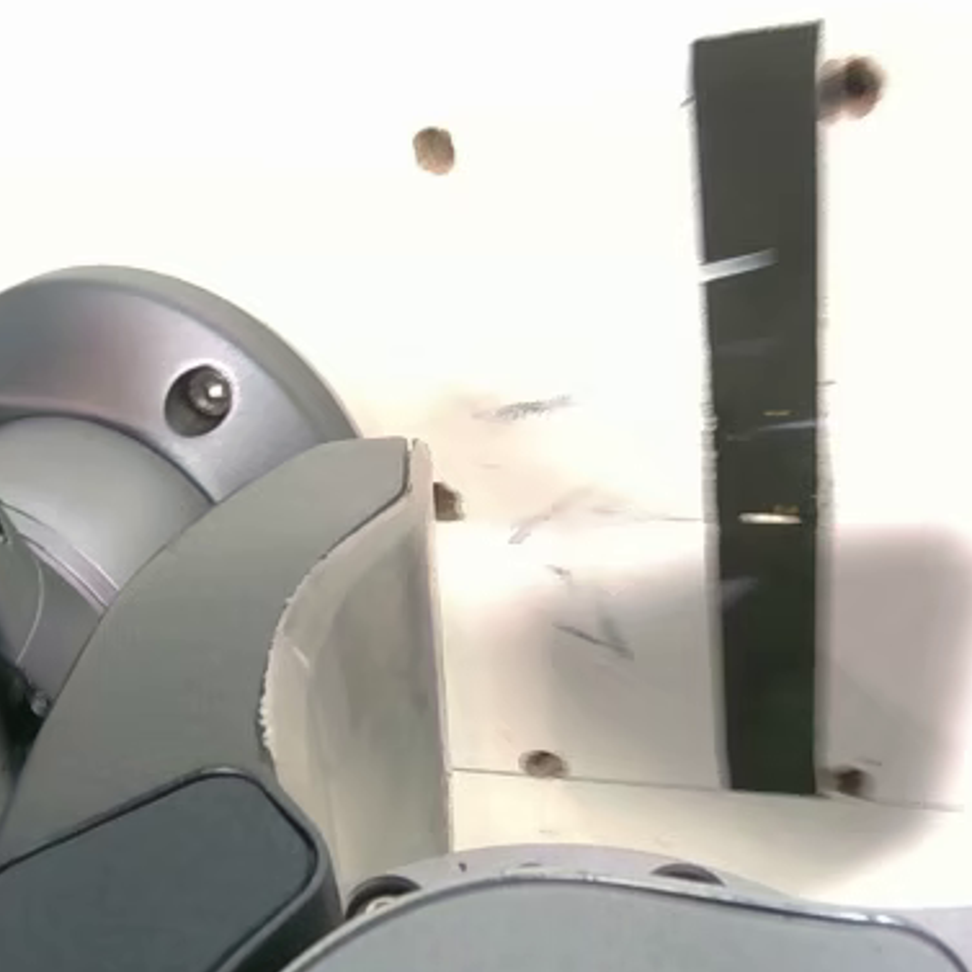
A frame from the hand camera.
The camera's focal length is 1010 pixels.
How broad is the narrow black strip, in mm? Leave out the unit.

19

Tell me how far into the scene the narrow black strip sits, measured from the camera. I need it in mm. Leave out the unit.

179

